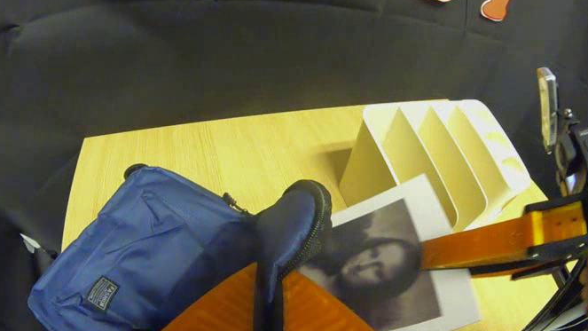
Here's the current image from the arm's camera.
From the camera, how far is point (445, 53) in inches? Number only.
24.1

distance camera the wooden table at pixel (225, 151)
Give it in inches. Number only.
22.4

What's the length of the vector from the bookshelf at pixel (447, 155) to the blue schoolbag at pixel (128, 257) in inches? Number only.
20.0

